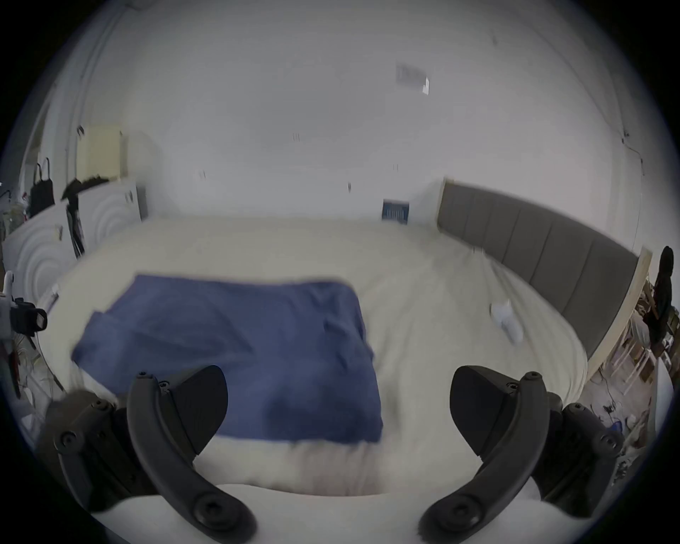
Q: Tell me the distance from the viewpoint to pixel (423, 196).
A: Close to 119.9 centimeters.
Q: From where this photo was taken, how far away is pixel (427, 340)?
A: Around 35.0 centimeters.
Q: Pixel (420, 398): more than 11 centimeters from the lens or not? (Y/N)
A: Y
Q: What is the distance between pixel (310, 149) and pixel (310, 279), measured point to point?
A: roughly 92.5 centimeters
